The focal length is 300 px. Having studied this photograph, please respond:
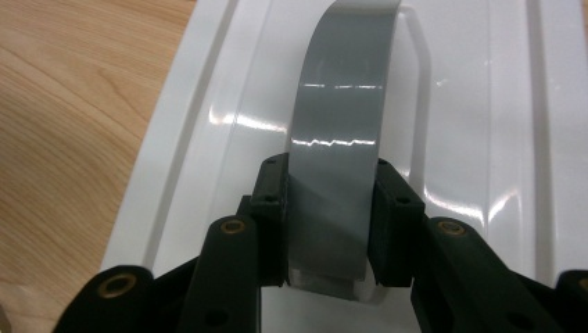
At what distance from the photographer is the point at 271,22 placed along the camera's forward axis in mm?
152

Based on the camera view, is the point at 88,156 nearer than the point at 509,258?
No

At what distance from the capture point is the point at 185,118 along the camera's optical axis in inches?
5.49

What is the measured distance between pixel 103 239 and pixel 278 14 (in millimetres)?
133

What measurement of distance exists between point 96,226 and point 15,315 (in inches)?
1.70

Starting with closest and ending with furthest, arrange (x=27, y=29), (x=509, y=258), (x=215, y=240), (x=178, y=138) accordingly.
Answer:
(x=215, y=240)
(x=509, y=258)
(x=178, y=138)
(x=27, y=29)

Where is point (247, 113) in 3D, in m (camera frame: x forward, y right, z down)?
(0.138, -0.021, -0.024)

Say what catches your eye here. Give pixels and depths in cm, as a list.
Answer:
- glossy white lid (470, 110): 13.0 cm

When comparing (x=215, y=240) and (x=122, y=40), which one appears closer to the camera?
(x=215, y=240)

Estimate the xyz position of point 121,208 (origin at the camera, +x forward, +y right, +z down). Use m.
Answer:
(0.129, -0.074, 0.018)

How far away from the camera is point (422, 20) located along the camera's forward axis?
14.6 cm

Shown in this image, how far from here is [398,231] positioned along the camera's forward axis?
0.074 m

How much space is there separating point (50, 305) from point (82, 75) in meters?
0.107

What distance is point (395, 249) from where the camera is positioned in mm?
75

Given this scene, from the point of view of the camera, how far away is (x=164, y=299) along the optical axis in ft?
0.203

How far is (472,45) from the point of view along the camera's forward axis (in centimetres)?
14.0

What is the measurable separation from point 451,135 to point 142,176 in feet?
0.443

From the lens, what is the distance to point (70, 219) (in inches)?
5.08
